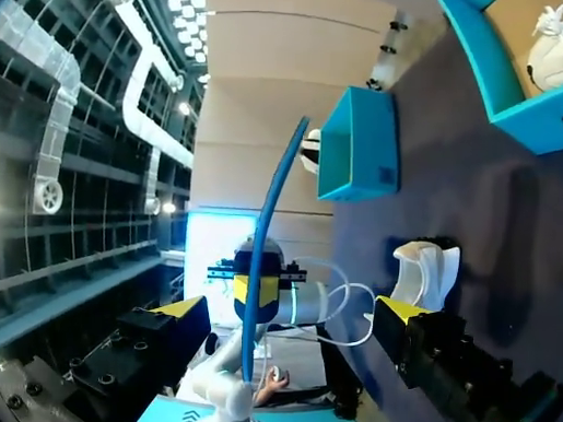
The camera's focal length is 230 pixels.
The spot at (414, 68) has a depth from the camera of 1.5ft.
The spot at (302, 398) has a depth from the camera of 7.0ft.
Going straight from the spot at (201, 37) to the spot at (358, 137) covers 19.2ft.
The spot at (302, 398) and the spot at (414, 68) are 10.5ft apart.
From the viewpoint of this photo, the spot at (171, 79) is 15.4ft away.
